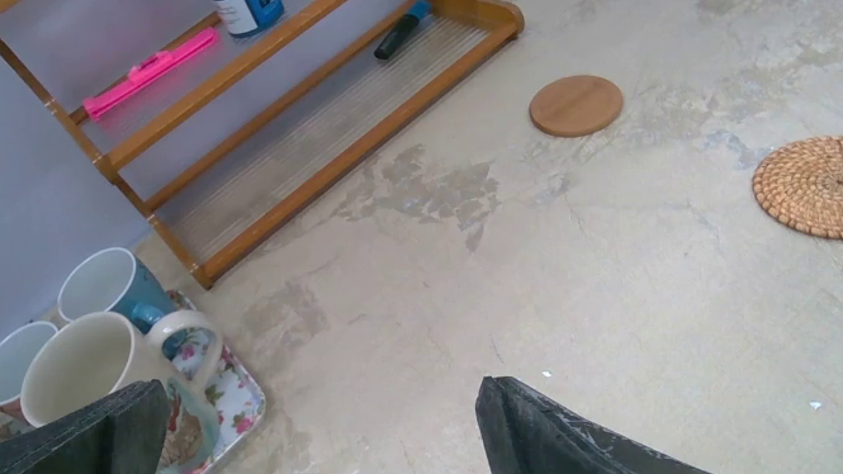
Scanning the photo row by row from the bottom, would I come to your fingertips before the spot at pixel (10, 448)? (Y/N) N.
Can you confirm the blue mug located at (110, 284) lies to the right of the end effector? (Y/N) N.
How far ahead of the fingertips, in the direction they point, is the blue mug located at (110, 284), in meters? 0.265 meters.
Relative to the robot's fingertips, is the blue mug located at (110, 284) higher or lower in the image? Higher.
